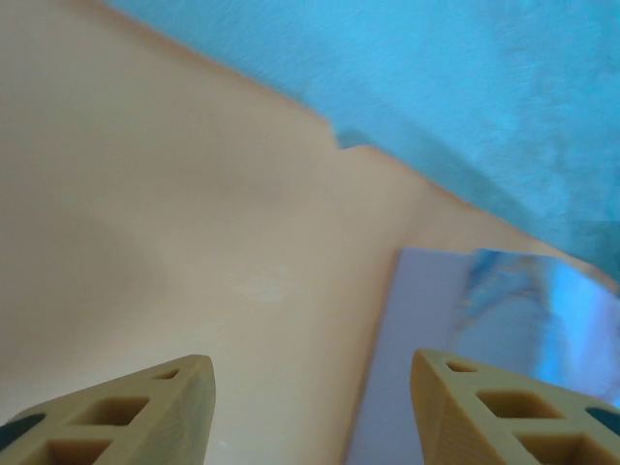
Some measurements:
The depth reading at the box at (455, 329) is 14.6cm.
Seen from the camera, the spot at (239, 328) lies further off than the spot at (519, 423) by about 7.3cm.
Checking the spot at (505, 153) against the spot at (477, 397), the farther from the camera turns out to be the spot at (505, 153).
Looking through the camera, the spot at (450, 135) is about 19.7cm away.
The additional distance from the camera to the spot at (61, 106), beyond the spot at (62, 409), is 3.1cm.
